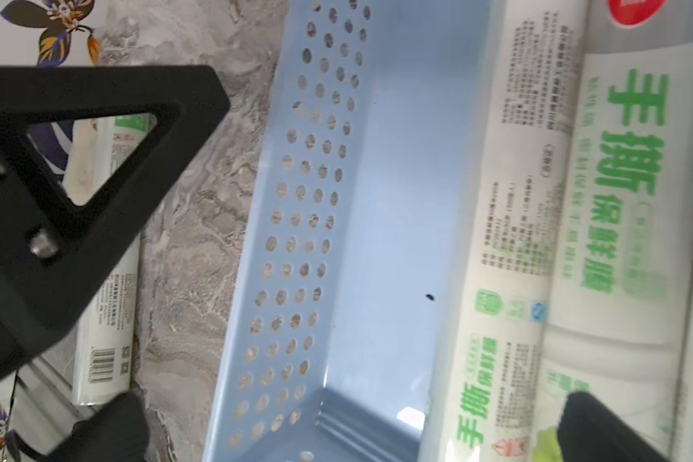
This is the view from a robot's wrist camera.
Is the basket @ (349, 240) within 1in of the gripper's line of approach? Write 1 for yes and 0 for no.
0

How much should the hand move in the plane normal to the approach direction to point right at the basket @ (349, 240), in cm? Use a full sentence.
The sideways and vertical offset from the gripper's axis to the basket @ (349, 240) is 1.0cm to the left and 8.3cm down.

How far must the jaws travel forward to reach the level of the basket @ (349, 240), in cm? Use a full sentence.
The basket @ (349, 240) lies ahead of the gripper tips, along the gripper axis, by 18.6cm.

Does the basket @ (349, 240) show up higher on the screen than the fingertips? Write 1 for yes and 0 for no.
1.

